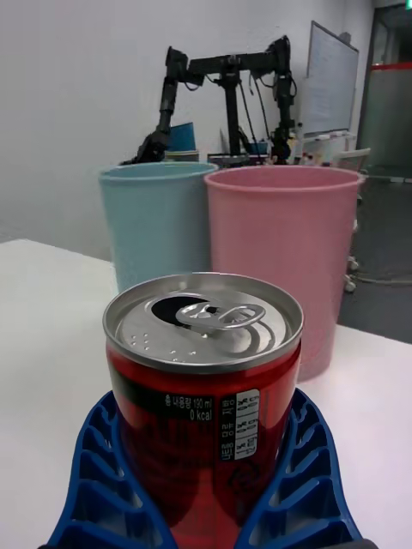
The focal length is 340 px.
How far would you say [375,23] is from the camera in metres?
5.718

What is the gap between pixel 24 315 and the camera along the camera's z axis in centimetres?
55.2

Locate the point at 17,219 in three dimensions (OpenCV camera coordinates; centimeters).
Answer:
(-79.4, -25.0, 143.6)

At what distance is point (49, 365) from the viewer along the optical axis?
43.1 cm

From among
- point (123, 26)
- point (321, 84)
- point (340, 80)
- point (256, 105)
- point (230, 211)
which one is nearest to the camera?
point (230, 211)

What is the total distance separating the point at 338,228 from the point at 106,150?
1680 millimetres

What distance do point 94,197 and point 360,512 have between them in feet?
5.710

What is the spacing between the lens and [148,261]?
43.1 cm

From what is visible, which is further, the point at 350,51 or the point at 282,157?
the point at 350,51

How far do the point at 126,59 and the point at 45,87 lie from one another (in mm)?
529

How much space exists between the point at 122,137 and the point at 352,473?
186.8 centimetres

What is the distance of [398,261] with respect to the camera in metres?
2.826

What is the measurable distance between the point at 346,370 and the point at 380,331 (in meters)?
1.748

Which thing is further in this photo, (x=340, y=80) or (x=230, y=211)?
(x=340, y=80)

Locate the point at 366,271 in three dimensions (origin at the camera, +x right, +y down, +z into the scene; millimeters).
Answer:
(1298, -46, 2650)

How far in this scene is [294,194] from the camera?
28.8 centimetres

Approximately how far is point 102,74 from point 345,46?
126.96 inches

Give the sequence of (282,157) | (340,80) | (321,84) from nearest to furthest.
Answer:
(282,157) < (321,84) < (340,80)

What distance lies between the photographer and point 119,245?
17.22 inches

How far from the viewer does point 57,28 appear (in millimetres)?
1419

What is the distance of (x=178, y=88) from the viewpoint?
2.084 m

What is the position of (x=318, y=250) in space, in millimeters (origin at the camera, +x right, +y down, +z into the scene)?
(108, -25, 315)

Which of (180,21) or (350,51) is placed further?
(350,51)
